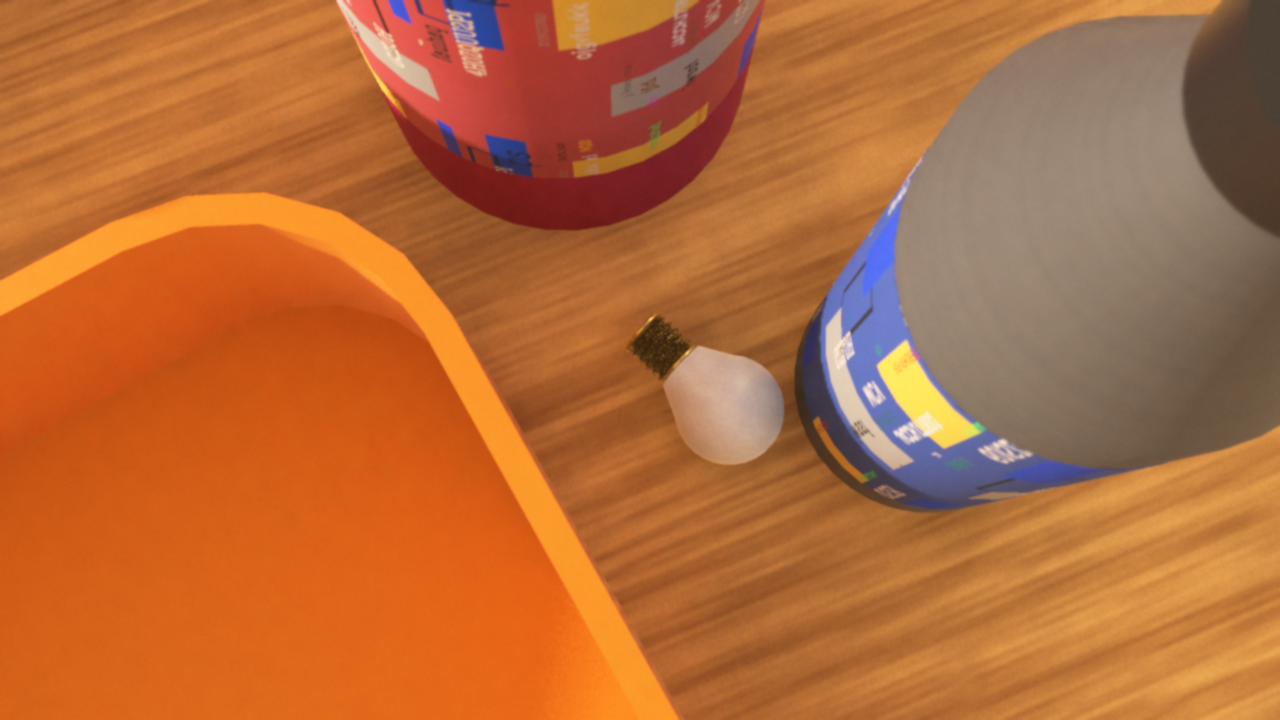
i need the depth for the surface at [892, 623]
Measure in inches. The depth is 11.4 inches.
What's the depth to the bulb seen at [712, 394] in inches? Depth: 10.8 inches.
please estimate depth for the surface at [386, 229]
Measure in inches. Depth: 12.0 inches.
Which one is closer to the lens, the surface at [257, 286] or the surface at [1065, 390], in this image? Closer: the surface at [1065, 390]
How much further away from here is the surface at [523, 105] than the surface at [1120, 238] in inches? I'd say 3.3 inches.
